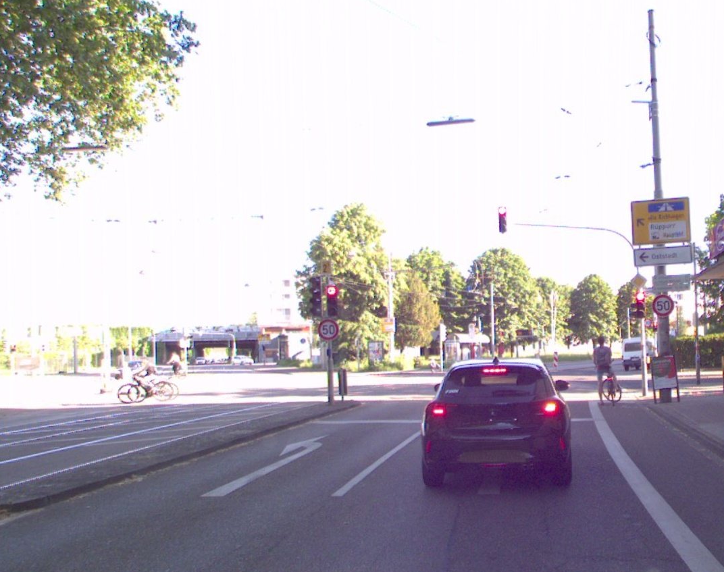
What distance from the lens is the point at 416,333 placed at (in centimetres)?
6379

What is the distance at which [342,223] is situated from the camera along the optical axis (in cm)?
6250

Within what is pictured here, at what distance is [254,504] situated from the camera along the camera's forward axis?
6.93 metres

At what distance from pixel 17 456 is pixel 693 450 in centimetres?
1037

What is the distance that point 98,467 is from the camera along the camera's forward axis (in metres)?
8.99

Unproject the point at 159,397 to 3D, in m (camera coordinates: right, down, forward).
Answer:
(-6.89, 4.06, 25.45)

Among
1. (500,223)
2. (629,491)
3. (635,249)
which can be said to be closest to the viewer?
(629,491)

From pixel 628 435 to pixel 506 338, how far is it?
6501 centimetres

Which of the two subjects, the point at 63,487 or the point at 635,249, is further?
the point at 635,249

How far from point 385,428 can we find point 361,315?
4863cm

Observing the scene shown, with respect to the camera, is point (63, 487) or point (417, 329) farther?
point (417, 329)

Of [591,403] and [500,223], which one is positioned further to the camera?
[500,223]

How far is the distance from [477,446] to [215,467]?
410 centimetres

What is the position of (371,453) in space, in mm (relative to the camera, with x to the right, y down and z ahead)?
(219, 2501, 9900)

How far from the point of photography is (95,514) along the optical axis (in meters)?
6.93

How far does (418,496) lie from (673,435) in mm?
5599

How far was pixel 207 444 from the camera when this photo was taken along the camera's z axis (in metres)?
10.9

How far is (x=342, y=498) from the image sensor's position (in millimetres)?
6852

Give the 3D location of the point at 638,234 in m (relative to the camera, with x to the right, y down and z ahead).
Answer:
(7.43, -1.42, 16.55)

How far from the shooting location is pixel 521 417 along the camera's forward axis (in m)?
6.73

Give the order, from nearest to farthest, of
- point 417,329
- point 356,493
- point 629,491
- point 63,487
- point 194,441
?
point 629,491
point 356,493
point 63,487
point 194,441
point 417,329

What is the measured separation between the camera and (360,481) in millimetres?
7664

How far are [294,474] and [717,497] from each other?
16.6 ft
